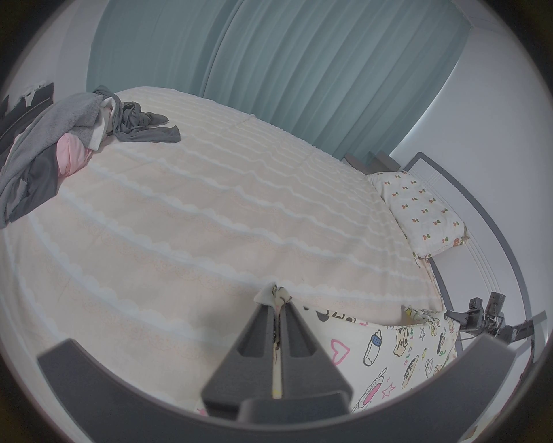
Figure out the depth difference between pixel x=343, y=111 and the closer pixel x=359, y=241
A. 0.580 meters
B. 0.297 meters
A.
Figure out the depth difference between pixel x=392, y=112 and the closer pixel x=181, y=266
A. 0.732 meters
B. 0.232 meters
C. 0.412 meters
A.
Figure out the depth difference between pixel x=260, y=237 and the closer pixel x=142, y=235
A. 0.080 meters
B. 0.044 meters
A.
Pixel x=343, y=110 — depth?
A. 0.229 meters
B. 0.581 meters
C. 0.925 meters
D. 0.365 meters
C.
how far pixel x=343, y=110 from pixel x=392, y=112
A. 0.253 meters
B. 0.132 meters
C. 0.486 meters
C.
